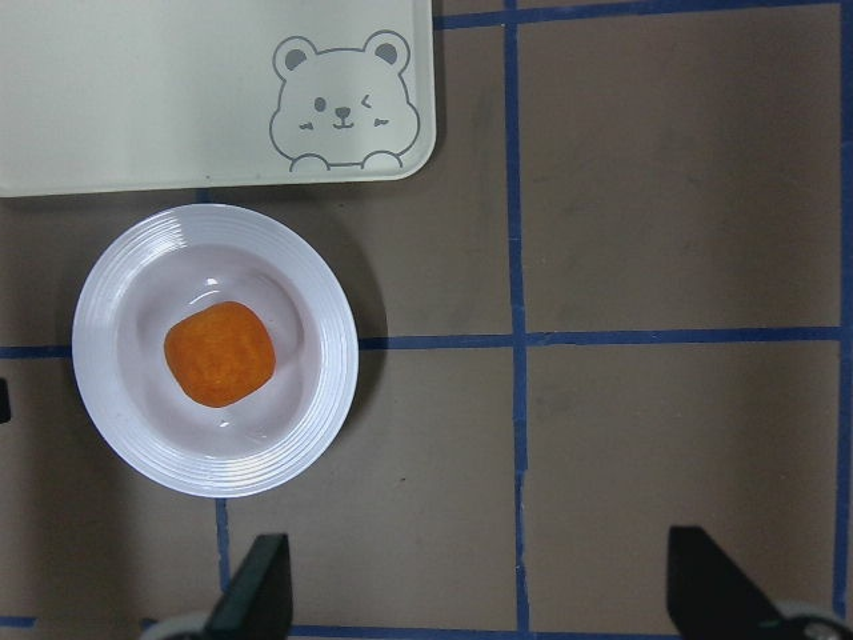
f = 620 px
Check whether the orange measures more than 4 cm from side to side.
A) No
B) Yes
B

Hey, how wide's the plate at (196, 256)?
A) 21.9 cm
B) 66.3 cm
C) 115.4 cm
D) 38.1 cm
A

Looking at this photo, what's the depth of the tray at (128, 94)?
A) 47.9 cm
B) 23.6 cm
A

How far back from the lens is the orange?
A) 20.6 cm
B) 86.3 cm
C) 176.4 cm
D) 42.2 cm
D

